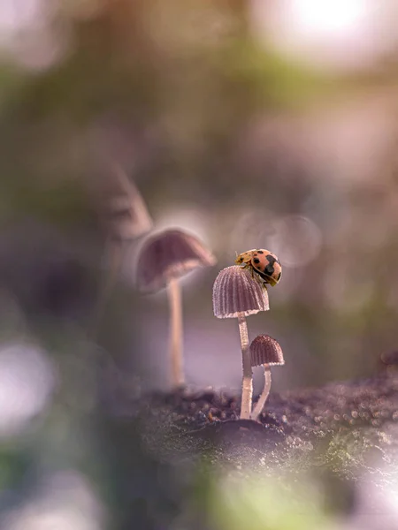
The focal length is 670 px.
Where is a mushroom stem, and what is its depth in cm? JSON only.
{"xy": [246, 369], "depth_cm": 8.3}
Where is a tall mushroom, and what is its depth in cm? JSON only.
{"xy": [167, 273], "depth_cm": 10.2}
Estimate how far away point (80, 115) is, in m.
0.13
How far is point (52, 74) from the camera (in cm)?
12.9
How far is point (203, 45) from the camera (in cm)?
12.7
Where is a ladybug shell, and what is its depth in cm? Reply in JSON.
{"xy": [263, 264], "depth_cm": 7.9}
